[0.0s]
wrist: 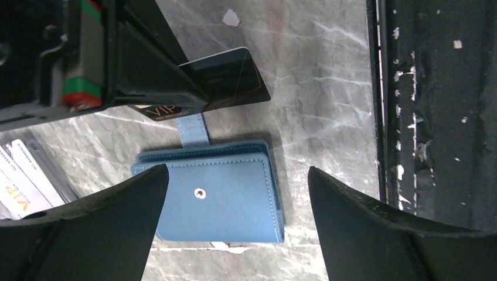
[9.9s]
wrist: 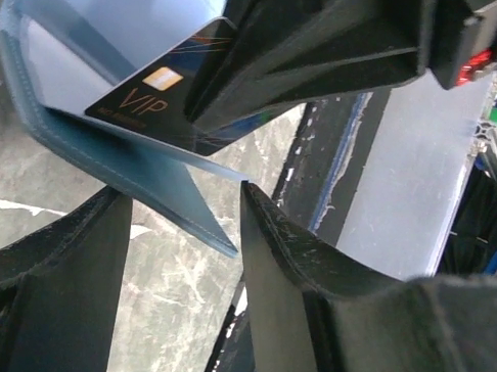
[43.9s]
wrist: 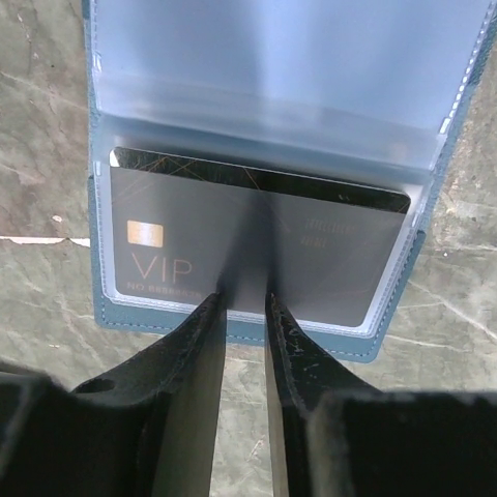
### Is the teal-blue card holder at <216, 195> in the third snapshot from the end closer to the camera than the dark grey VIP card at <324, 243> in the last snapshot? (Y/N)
N.

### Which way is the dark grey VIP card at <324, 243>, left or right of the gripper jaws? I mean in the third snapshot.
Right.

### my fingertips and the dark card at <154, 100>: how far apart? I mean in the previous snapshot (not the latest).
Approximately 0.032 meters.

